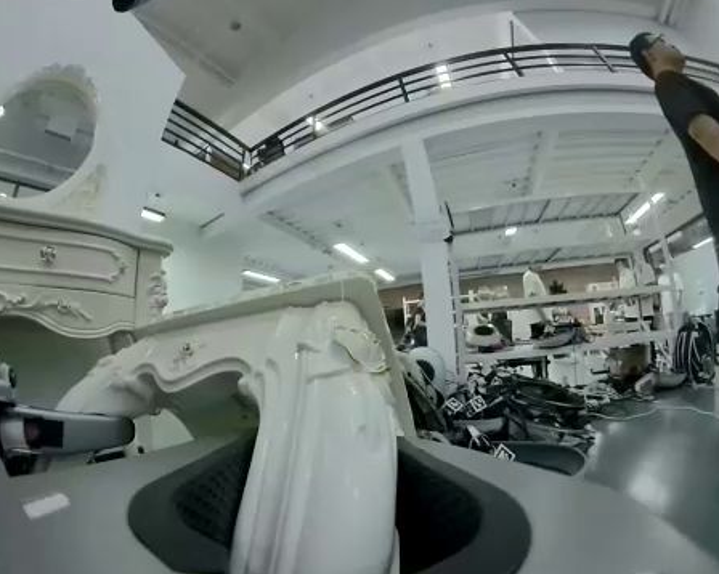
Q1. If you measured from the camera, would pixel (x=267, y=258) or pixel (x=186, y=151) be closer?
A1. pixel (x=186, y=151)

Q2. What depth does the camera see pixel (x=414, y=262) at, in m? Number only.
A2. 5.79

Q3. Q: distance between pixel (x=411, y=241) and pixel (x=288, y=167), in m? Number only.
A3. 2.93

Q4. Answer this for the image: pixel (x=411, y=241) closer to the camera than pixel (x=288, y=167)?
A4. no

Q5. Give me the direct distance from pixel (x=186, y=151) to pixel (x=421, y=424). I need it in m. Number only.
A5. 3.71

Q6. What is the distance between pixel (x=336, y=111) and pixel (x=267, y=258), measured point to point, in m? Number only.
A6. 3.43

